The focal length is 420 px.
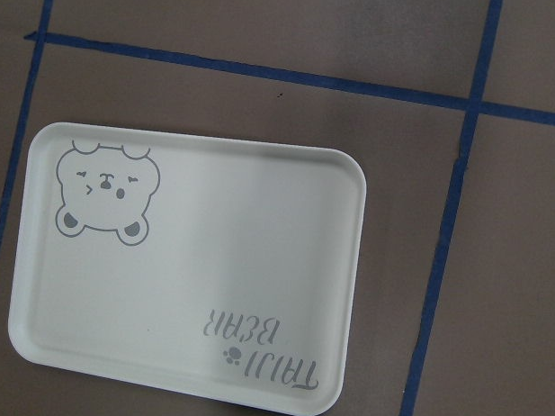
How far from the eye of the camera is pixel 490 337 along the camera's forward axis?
0.335 metres

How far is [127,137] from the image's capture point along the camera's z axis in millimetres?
380

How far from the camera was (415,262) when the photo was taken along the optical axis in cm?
34.3

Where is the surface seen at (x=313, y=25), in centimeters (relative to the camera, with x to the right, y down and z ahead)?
(3.1, -15.8, 36.1)

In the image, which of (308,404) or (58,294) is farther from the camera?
(58,294)

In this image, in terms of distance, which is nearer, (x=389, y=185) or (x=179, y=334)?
(x=389, y=185)

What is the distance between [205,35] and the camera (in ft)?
1.231

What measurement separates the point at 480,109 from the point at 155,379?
1.181ft

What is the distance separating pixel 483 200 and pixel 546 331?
0.114 metres

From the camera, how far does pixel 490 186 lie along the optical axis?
33.7cm

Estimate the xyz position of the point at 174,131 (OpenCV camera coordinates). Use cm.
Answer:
(-9.4, -6.9, 37.7)

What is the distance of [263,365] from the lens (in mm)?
359

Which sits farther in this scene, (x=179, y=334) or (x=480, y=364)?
(x=179, y=334)

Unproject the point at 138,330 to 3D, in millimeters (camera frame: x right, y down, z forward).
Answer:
(-125, 111, 376)

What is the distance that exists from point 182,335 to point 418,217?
22.9 centimetres

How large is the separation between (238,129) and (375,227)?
14.6 cm

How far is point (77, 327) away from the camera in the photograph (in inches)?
15.13

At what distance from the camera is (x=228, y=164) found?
1.204 feet

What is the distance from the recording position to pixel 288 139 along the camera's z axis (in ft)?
1.187

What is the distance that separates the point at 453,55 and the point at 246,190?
206 mm

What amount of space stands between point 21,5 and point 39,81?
7.9 cm
